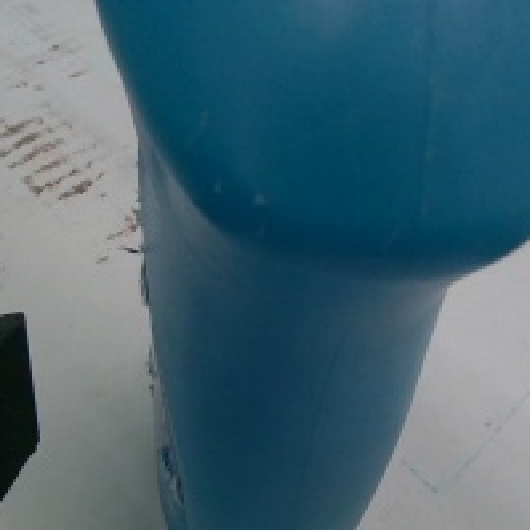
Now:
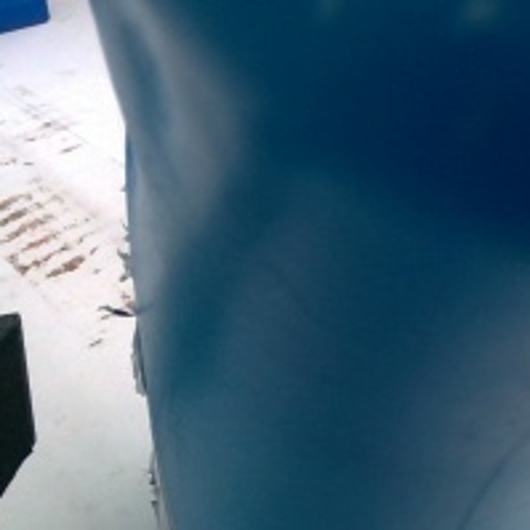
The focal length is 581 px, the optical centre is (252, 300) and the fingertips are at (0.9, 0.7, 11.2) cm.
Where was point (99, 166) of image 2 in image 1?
[106, 92]
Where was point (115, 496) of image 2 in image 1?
[119, 387]
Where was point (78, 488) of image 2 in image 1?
[88, 379]
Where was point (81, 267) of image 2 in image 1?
[89, 190]
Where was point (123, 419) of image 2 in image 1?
[127, 326]
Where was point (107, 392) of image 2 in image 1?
[114, 301]
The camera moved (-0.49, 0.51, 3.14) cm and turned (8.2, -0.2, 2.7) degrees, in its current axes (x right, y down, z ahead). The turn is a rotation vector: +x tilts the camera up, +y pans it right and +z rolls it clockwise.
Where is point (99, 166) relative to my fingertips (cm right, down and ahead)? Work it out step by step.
Match in image 1: (106, 92)
Lens distortion: small
Without the rotation = (106, 92) rotated by (-8.2, 0.2, -2.7) degrees = (106, 189)
Shift in y = 189 - 166 = 23 px
Pixels from centre = 189 - 300 = -111 px
Depth = (focal length * move down - pixels from centre * move ahead) / shift = (581 * 0.51 - (-111) * 3.14) / 23 = (296.31 - (-348.54)) / 23 = 644.85 / 23 = 28.0 cm
Right of the camera = (x - centre x) * depth / focal length = (99 - 252) * 28.0 / 581 = -7.4 cm
Down from the camera = (y - centre y) * depth / focal length = (166 - 300) * 28.0 / 581 = -6.5 cm
Offset = (right, down, depth) - fingertips = (-7.4, -6.5, 28.0) - (0.9, 0.7, 11.2) = (-8.3, -7.2, 16.8) cm
Would closing now pinch that exact spot? no
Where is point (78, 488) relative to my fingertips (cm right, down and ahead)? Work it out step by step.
Match in image 1: (88, 379)
Lens distortion: small, but the point shifts too little to triangulate reliably
Estimated depth ~ 16.1 cm
Right of the camera = (x - centre x) * depth / focal length = (78 - 252) * 16.1 / 581 = -4.8 cm
Down from the camera = (y - centre y) * depth / focal length = (488 - 300) * 16.1 / 581 = 5.2 cm
Offset = (right, down, depth) - fingertips = (-4.8, 5.2, 16.1) - (0.9, 0.7, 11.2) = (-5.7, 4.5, 4.9) cm
Would closing now pinch that exact spot? no
